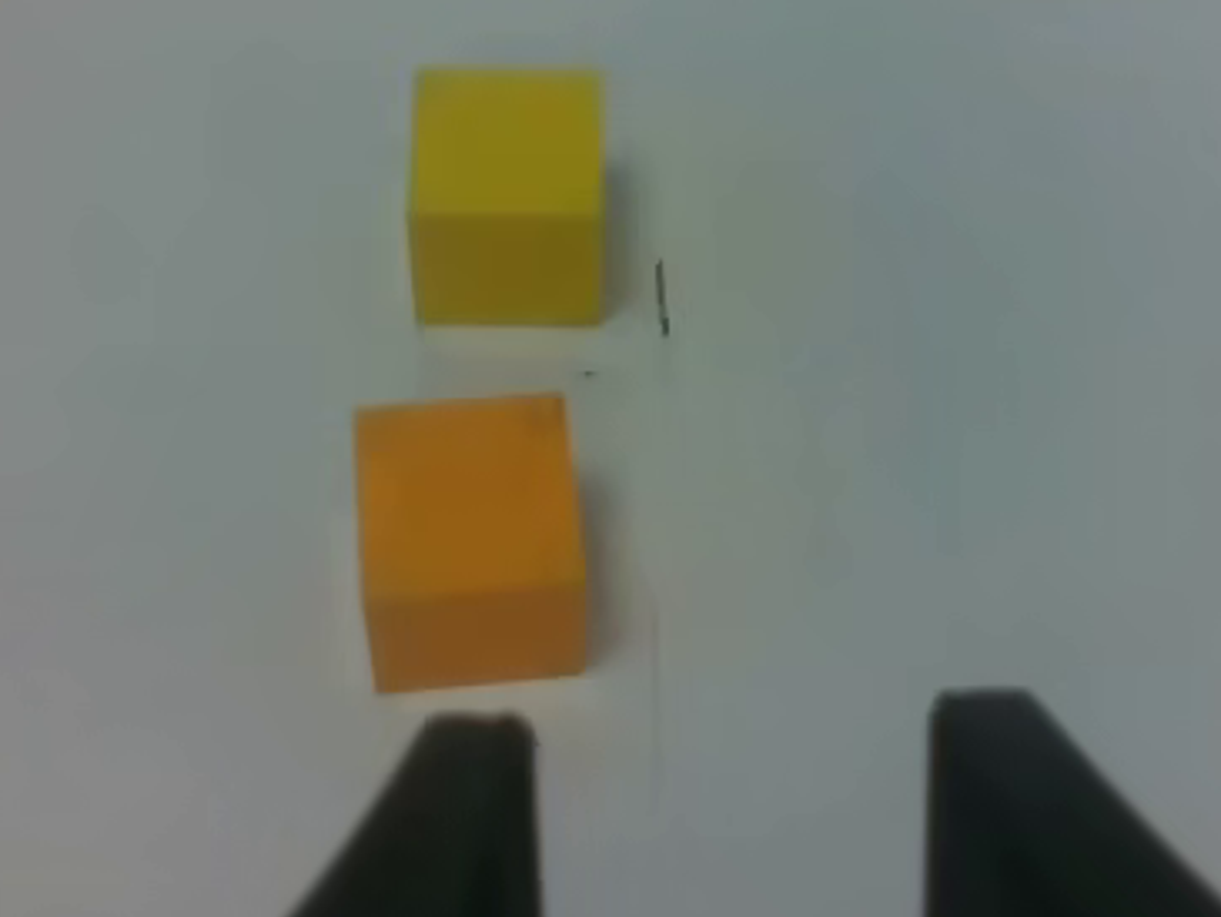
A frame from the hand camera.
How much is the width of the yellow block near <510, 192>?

3.8 cm

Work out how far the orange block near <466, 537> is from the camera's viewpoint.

35.9 cm

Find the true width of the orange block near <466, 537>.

3.9 cm

